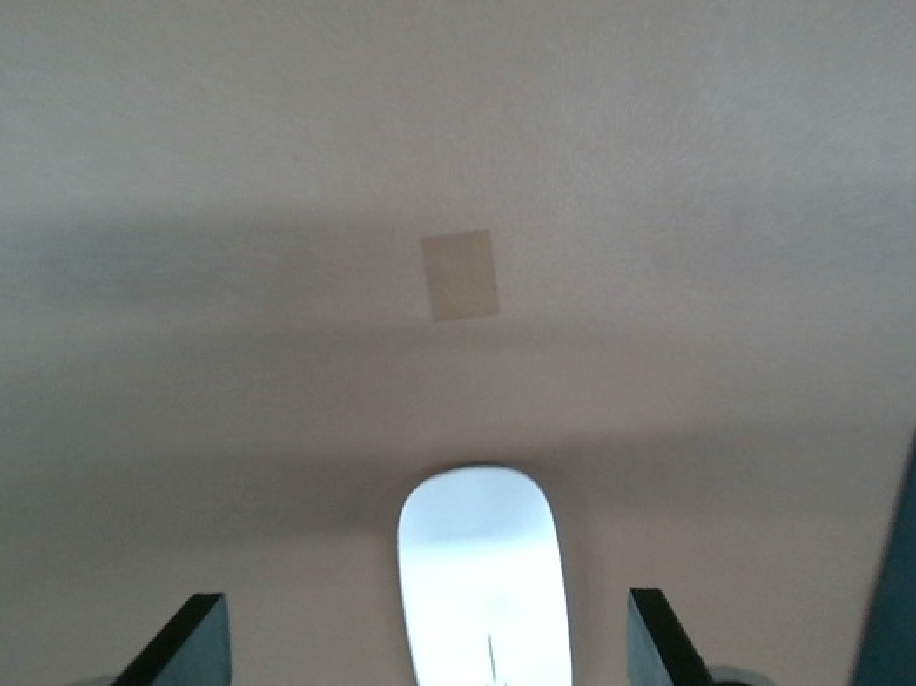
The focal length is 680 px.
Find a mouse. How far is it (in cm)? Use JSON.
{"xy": [481, 584], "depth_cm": 24.5}
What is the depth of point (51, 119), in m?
0.222
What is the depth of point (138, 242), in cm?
23.1
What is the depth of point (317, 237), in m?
0.233
